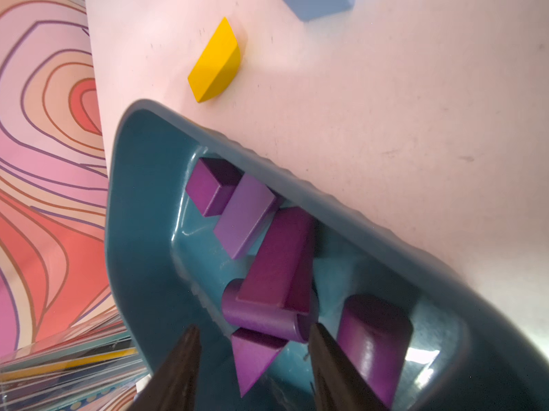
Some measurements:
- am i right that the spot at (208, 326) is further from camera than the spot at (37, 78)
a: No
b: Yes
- a
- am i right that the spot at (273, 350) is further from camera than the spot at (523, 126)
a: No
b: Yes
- b
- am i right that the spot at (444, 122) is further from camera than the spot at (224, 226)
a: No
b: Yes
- a
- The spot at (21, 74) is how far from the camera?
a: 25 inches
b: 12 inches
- b
